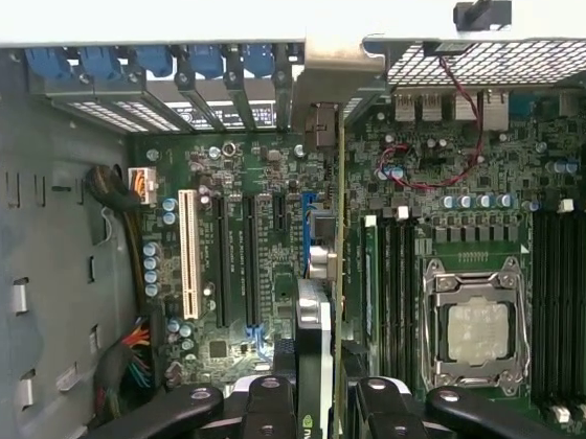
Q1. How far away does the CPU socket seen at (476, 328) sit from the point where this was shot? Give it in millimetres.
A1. Relative to the camera, the CPU socket seen at (476, 328) sits at a depth of 286 millimetres.

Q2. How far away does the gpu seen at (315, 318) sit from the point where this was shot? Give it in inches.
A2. In this image, the depth of the gpu seen at (315, 318) is roughly 5.1 inches.

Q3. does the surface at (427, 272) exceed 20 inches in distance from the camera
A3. no

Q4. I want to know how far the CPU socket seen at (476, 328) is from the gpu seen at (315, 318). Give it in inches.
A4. From the CPU socket seen at (476, 328) to the gpu seen at (315, 318) it is 8.0 inches.

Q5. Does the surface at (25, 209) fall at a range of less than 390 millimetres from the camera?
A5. yes

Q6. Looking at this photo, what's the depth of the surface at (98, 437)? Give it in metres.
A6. The surface at (98, 437) sits 0.081 metres from the camera.

